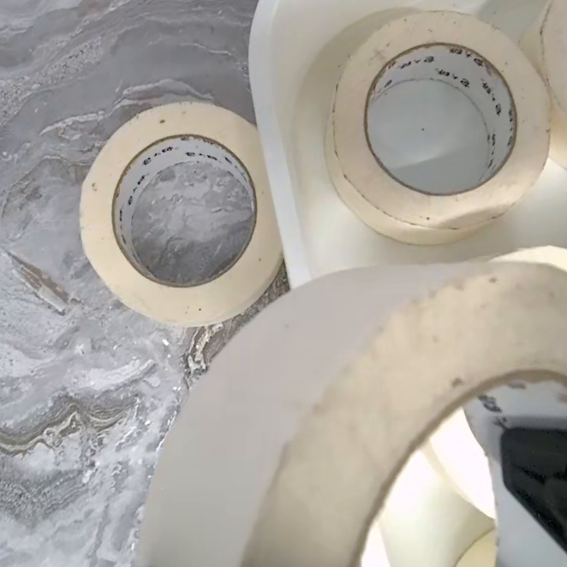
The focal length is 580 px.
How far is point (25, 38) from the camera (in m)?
0.373
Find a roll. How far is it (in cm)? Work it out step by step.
Location: (176, 134)
Edge pixels: (154, 108), (197, 324)
Apparent size = √((197 - 154)² + (324 - 108)²) = 220 px
Actual size ≈ 11.6 cm
Depth = focal length × actual size / apparent size = 580 × 11.6 / 220 = 30.6 cm
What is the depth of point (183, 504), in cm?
8.5
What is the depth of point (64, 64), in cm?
36.9
